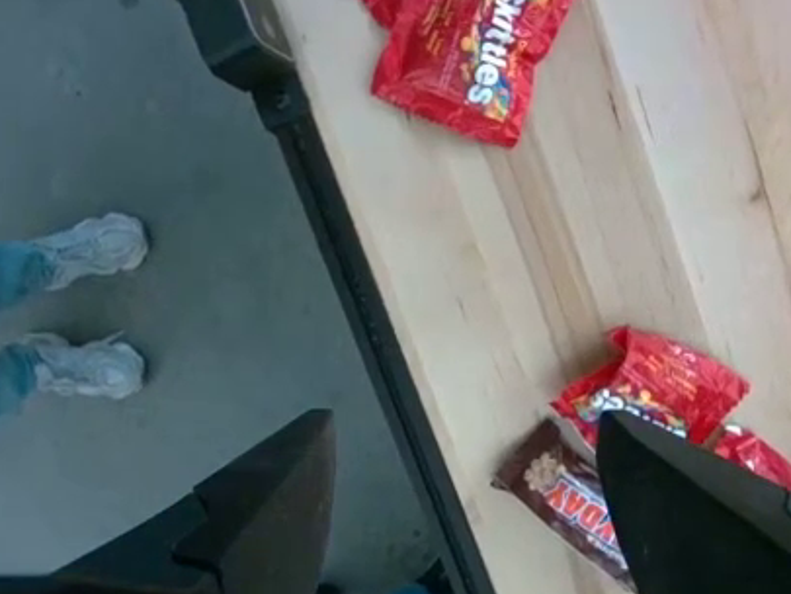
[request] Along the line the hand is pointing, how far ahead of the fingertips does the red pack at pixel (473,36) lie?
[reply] Looks like 209 mm.
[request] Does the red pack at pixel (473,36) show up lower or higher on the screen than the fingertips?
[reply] In the image, the red pack at pixel (473,36) appears higher than the fingertips.
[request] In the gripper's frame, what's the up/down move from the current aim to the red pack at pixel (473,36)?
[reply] The red pack at pixel (473,36) is 82 mm up.
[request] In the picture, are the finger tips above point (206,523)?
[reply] Yes.
